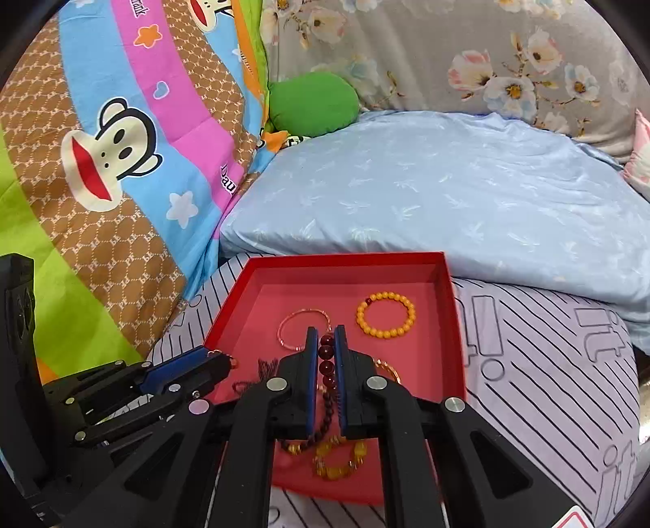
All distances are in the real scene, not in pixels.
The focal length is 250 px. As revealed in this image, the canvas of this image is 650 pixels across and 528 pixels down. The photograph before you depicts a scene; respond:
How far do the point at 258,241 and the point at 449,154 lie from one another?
0.462 metres

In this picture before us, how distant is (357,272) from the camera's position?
29.7 cm

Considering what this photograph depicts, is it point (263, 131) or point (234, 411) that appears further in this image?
point (263, 131)

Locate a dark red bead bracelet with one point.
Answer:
[326, 368]

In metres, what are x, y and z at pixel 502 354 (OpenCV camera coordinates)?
(0.177, 0.081, 0.198)

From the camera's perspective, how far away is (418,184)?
0.401 meters

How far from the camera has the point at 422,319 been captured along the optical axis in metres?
0.254

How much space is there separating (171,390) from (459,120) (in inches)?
38.29

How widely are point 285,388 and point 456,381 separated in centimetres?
15.9

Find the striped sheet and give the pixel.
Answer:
(549, 366)

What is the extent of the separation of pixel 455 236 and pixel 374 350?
178 millimetres

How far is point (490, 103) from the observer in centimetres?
62.4

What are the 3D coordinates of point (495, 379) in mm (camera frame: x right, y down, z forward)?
(160, 100, 183)

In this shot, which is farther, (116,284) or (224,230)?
(224,230)

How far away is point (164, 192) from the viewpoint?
12.91 inches

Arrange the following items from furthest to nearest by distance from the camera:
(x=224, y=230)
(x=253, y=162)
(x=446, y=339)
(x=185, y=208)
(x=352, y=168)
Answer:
(x=253, y=162), (x=352, y=168), (x=224, y=230), (x=185, y=208), (x=446, y=339)

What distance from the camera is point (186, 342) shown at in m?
0.295

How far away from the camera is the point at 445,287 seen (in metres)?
0.238

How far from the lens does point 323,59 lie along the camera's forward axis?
73.0cm
